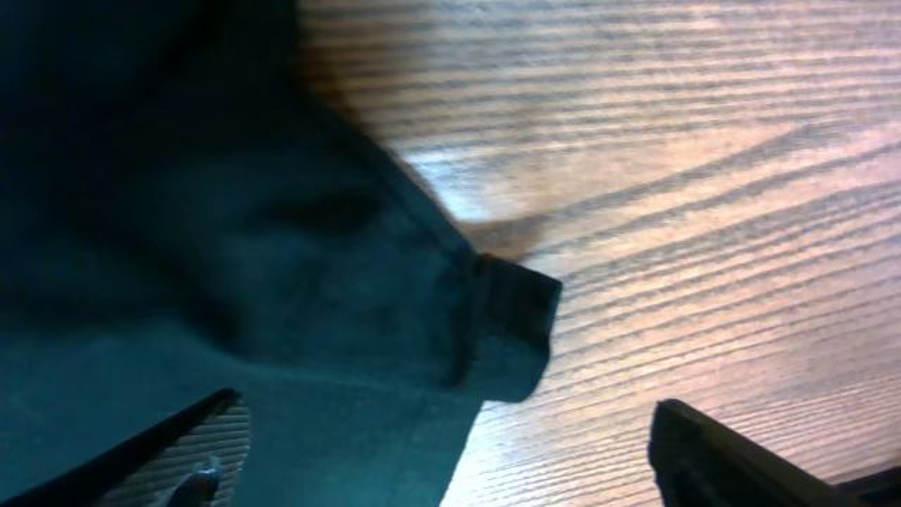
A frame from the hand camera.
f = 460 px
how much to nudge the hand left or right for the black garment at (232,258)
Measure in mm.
48 millimetres left

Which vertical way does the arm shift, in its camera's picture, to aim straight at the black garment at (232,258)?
Up

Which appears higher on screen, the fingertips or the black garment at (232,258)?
The black garment at (232,258)

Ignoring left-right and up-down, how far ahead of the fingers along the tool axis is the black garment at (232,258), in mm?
19 millimetres

